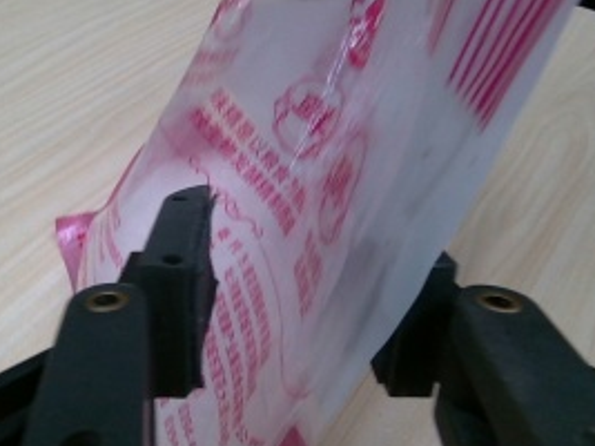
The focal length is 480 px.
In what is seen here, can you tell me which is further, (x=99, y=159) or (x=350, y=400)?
(x=99, y=159)

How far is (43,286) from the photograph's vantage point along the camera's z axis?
188 mm

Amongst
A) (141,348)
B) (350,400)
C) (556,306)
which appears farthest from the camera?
(556,306)

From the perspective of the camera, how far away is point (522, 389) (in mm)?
60

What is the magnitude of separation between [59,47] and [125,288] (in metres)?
0.294

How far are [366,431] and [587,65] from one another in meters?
0.322

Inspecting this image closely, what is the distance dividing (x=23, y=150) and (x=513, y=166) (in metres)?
0.264

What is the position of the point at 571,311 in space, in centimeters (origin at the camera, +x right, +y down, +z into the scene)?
(11.6, 3.8, 21.9)

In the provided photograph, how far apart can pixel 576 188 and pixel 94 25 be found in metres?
0.320

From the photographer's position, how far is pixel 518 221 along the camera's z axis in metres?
0.250

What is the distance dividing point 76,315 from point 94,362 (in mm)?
11

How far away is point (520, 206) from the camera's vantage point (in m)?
0.259

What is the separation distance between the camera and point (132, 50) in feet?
1.026

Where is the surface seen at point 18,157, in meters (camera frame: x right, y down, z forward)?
(-0.144, -0.034, 0.235)

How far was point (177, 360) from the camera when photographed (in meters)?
0.082

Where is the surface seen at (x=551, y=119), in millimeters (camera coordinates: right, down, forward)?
(155, -64, 315)

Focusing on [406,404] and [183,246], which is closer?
[183,246]

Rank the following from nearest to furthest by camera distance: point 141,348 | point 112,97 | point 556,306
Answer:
point 141,348, point 556,306, point 112,97

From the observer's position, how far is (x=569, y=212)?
0.260 metres

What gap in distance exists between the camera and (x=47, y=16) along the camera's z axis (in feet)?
1.087

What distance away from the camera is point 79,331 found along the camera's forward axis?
0.216 ft

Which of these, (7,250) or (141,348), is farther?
(7,250)
